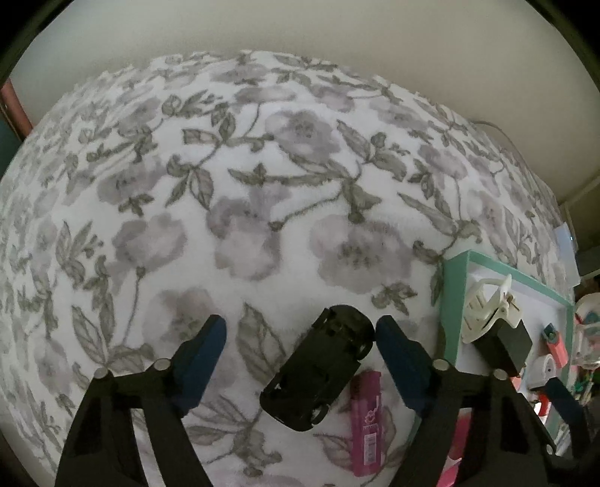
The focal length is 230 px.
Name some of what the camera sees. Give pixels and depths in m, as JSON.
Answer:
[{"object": "black toy car", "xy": [318, 371], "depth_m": 0.107}, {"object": "floral blanket", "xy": [263, 187], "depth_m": 0.165}, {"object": "pink lighter", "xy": [367, 420], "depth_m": 0.113}]

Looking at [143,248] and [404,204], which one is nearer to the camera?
[143,248]

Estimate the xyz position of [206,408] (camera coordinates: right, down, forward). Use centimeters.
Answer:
(-5.9, 9.6, 11.5)

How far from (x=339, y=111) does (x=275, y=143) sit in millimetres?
88

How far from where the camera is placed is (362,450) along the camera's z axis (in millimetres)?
106

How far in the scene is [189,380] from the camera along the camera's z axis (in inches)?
2.60

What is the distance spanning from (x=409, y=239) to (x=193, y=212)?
6.47 inches

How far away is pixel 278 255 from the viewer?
0.496ft

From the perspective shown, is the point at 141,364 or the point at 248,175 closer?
the point at 141,364

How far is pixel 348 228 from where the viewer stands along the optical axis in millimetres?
162

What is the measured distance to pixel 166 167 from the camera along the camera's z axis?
166 mm

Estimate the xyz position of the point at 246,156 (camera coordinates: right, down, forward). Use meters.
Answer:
(-0.043, -0.083, 0.174)

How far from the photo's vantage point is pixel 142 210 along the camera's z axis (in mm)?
152

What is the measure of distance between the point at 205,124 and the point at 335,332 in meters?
0.21

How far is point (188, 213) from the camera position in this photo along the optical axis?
15.5 centimetres

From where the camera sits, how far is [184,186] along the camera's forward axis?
0.529 ft

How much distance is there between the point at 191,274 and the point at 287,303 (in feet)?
0.22

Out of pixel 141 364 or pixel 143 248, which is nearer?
pixel 141 364
